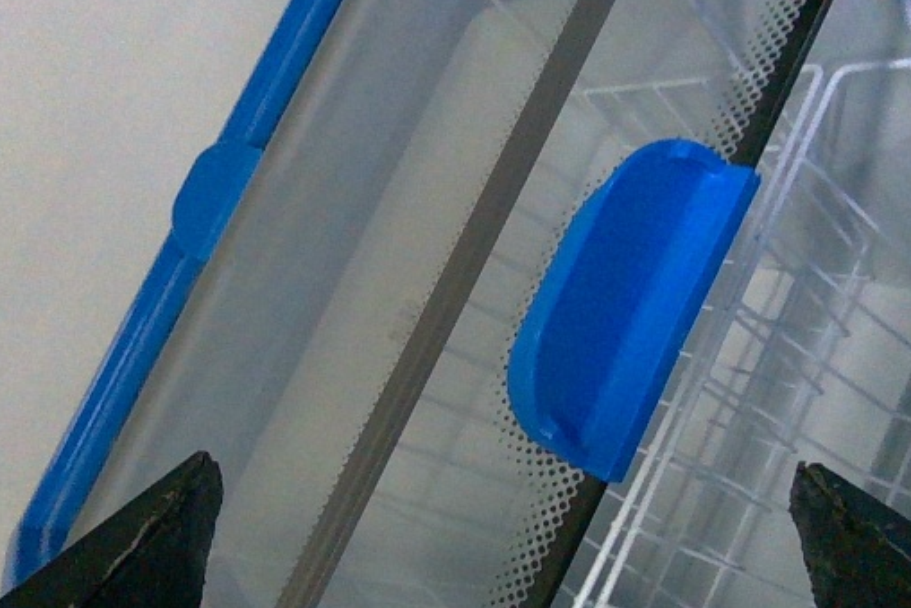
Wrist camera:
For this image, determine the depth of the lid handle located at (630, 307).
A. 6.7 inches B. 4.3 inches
A.

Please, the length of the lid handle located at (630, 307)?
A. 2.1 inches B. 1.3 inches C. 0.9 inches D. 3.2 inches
D.

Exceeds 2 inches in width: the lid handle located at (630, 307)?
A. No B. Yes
A.

